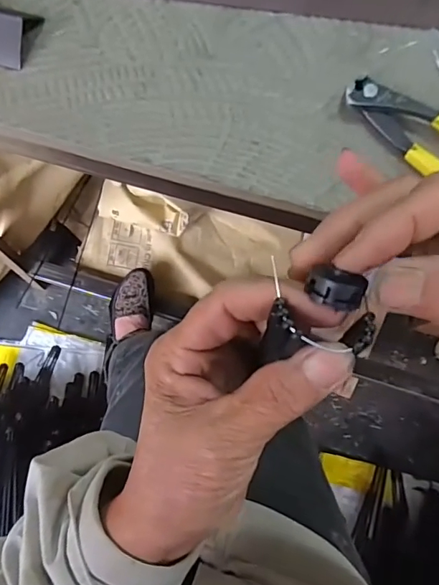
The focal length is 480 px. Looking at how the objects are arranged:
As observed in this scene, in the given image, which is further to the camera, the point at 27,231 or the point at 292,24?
the point at 27,231

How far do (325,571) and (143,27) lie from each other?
19.18 inches

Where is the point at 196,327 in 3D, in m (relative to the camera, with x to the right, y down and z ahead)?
(-0.010, 0.014, 0.182)

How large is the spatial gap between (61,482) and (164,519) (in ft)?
0.267

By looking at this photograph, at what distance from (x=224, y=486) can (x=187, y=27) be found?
1.130 feet

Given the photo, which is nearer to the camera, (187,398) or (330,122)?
(187,398)

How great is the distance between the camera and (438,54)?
0.388 metres

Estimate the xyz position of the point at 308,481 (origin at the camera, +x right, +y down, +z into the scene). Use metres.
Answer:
(0.087, 0.194, 0.498)

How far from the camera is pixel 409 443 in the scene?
109.7 centimetres

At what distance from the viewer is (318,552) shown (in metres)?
0.453

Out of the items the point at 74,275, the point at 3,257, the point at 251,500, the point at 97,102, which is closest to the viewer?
the point at 97,102

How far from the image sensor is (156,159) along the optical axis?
0.344m

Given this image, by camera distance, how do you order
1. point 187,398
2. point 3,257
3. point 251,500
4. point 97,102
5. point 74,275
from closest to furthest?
point 187,398
point 97,102
point 251,500
point 3,257
point 74,275

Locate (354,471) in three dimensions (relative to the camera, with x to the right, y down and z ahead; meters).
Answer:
(0.281, 0.388, 1.065)

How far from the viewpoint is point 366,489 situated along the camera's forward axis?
105.9 cm

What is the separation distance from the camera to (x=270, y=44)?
37.8cm

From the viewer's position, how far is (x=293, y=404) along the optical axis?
0.549ft

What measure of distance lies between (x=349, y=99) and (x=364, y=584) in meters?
0.415

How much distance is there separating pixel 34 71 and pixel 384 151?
26.5 centimetres

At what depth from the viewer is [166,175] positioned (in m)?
0.346

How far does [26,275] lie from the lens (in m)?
1.013

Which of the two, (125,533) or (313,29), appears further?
(313,29)

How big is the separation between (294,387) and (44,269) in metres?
0.940
